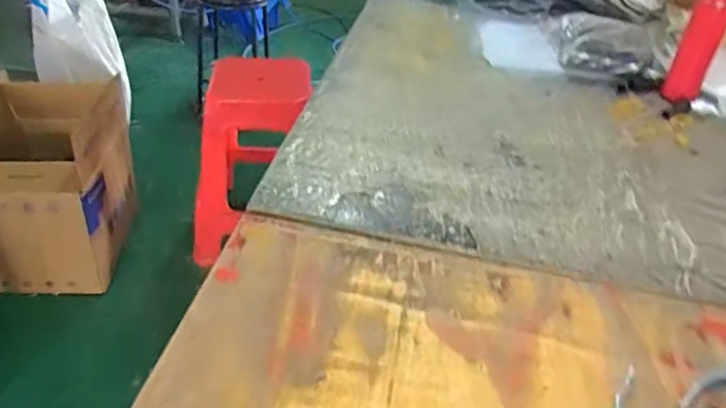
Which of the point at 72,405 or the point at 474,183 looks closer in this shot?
the point at 474,183

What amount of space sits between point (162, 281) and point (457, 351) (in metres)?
1.24

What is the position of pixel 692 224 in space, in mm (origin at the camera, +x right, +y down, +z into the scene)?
(469, 26, 911)

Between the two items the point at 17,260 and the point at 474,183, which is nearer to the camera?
the point at 474,183

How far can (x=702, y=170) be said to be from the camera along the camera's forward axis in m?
1.02

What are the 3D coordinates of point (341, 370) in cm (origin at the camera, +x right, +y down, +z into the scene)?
(-2.5, 17.5, 64.8)

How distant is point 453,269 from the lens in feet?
2.58

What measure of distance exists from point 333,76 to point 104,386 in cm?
95.6

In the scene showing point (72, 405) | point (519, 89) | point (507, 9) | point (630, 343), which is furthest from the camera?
point (507, 9)

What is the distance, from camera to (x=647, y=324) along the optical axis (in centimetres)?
75.5

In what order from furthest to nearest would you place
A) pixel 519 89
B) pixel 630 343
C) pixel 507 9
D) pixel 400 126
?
pixel 507 9 > pixel 519 89 > pixel 400 126 > pixel 630 343

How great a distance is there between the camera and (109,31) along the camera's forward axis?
1.80 metres

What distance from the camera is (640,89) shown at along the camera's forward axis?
124.5 centimetres

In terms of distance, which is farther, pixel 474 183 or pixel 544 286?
pixel 474 183

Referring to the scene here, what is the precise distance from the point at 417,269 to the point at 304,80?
1.04 meters

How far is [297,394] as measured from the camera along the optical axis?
61.5 cm

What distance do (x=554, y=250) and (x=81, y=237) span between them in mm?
1161

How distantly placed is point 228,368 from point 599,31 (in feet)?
3.62

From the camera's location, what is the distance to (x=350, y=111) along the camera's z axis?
1069mm

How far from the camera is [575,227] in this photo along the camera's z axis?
0.88 m

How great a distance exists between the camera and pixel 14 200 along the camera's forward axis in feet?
4.66

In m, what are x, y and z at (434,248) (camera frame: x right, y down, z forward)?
(0.094, 0.058, 0.821)

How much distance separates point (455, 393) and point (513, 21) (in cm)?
110.6
